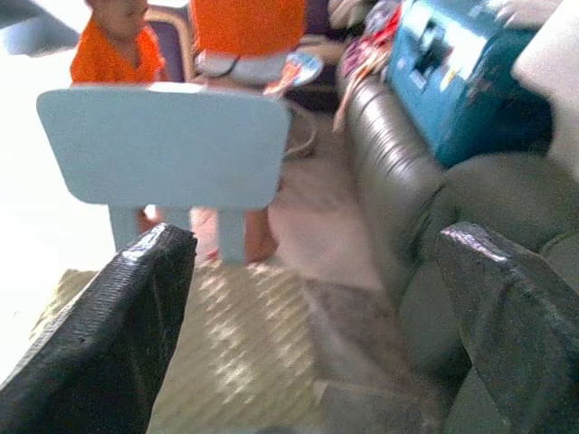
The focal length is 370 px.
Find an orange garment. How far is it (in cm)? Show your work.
Position in the image: (238, 27)
Opposite edges: (195, 28), (304, 28)
Apparent size = 304 - 195 = 109 px
Physical size: about 26.8 cm
Depth = focal length * physical size / apparent size = 370 * 26.8 / 109 = 91.0 cm
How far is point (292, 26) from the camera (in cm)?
90.4
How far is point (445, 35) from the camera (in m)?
0.814
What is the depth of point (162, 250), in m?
0.084
